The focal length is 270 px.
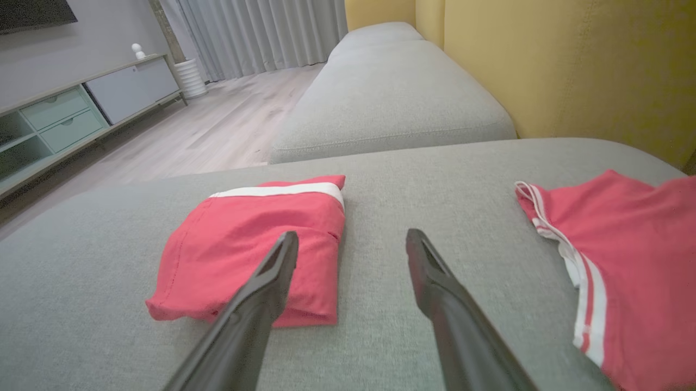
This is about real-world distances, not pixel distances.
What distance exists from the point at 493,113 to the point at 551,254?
437mm

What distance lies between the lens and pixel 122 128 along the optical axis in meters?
2.46

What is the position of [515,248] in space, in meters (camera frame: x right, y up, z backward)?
(0.143, -0.027, -0.228)

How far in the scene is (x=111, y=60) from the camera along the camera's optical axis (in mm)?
2258

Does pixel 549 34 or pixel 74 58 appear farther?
pixel 74 58

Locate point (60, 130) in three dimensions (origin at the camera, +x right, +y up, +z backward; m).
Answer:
(-1.844, 0.557, -1.617)

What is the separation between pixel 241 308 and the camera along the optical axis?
0.07 m

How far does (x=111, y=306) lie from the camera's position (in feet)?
0.82

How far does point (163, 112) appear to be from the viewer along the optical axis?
269.7cm

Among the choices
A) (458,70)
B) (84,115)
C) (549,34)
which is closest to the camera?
(549,34)

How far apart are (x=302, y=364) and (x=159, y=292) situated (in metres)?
0.13

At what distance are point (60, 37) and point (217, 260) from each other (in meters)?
3.00

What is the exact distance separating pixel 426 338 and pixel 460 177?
21.0 centimetres

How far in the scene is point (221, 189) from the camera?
1.301ft

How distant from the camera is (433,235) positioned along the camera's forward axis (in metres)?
0.25

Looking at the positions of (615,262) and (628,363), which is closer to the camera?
(628,363)

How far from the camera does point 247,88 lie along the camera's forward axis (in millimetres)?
2839

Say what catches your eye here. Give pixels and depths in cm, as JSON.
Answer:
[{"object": "low cabinet", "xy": [82, 114], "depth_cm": 174.1}]
